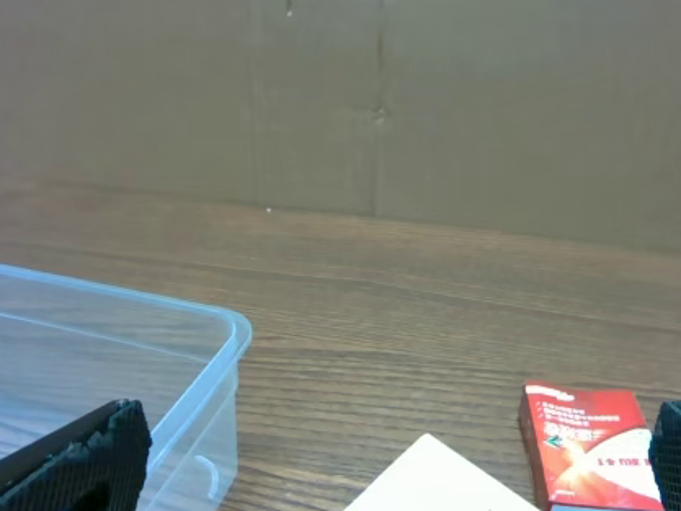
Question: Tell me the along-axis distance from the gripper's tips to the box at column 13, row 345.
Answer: Approximately 8.0 inches.

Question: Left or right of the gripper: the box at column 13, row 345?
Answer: Left.

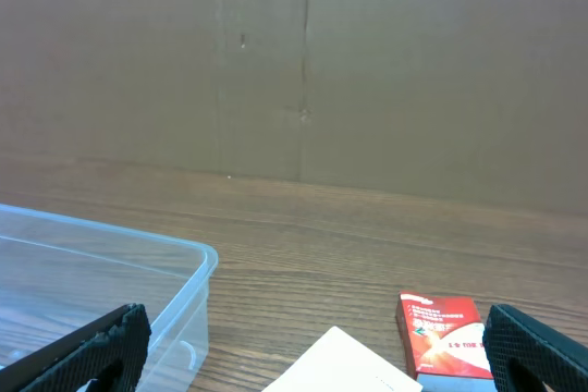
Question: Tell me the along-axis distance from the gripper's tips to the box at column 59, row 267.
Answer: Approximately 8.0 inches.

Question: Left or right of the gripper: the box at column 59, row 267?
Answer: Left.

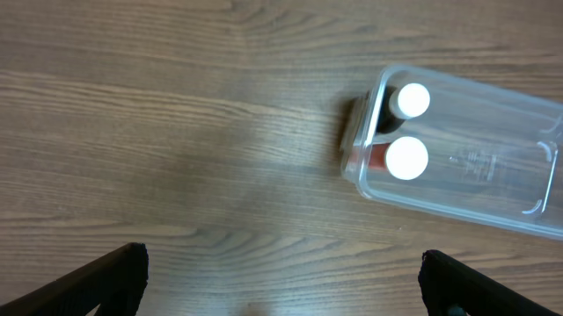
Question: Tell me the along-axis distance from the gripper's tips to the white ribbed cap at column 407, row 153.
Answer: Approximately 5.3 inches.

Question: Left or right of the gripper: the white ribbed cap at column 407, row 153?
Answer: Right.

